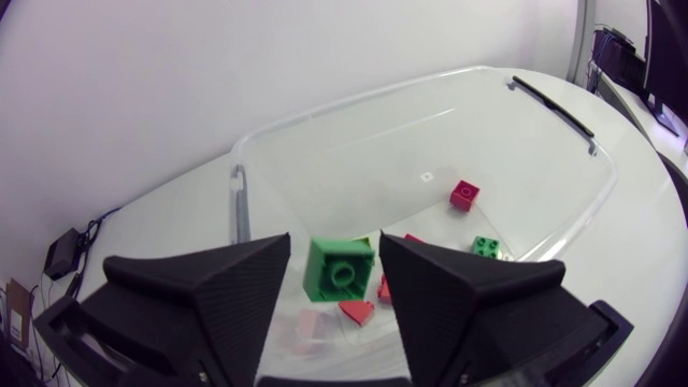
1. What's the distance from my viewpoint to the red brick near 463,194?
28.8 cm
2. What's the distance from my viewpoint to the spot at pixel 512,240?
24.7 cm
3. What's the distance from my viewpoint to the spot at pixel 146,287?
3.6 cm
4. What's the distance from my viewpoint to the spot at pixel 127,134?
37.8 cm
